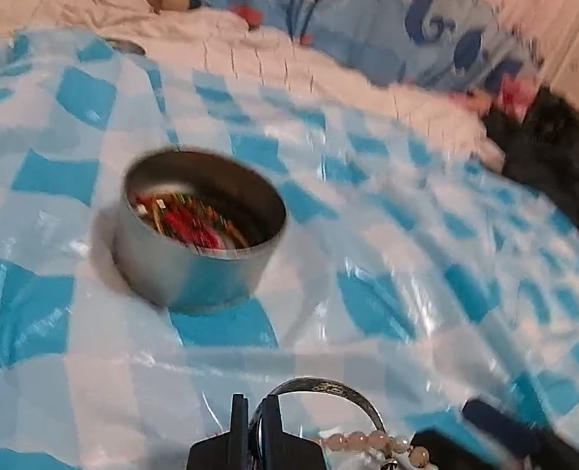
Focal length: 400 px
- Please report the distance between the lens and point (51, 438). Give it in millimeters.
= 123
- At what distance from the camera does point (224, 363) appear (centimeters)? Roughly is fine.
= 19
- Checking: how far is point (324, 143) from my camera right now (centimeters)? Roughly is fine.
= 50
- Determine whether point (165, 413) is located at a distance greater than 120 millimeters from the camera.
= yes
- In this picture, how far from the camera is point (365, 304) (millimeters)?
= 265
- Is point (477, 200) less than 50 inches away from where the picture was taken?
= yes
